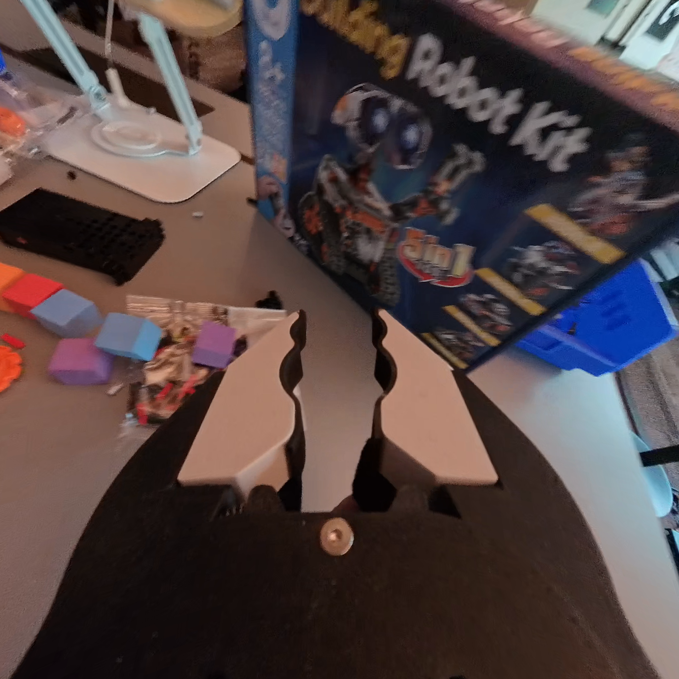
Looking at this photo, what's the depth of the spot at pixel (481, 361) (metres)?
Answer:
0.238 metres
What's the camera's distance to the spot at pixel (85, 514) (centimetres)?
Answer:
17.1 centimetres
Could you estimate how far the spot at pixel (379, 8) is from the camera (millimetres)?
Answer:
157 millimetres
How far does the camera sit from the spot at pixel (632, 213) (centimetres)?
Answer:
13.0 centimetres
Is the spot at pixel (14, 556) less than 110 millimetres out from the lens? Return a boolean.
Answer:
False
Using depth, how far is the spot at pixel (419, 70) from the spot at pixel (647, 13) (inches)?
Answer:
293.3 inches
